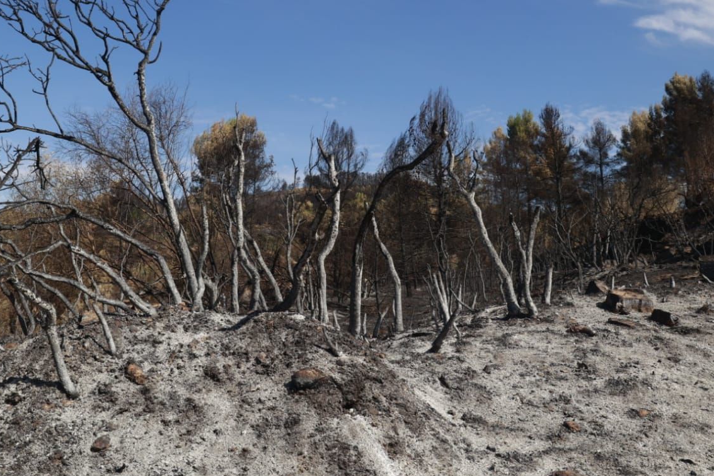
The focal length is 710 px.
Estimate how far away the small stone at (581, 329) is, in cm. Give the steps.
Edges: (566, 327), (595, 333)
Physical span ≈ 35.7 cm
Apparent span = √((595 − 566)² + (333 − 327)²) = 30 px
Distance = focal length × physical span / apparent span = 710 × 35.7 / 30 = 844.9 cm
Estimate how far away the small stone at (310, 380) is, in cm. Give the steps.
Edges: (288, 383), (327, 376)
Physical span ≈ 31.2 cm
Apparent span = √((327 − 288)² + (383 − 376)²) = 40 px
Distance = focal length × physical span / apparent span = 710 × 31.2 / 40 = 553.8 cm
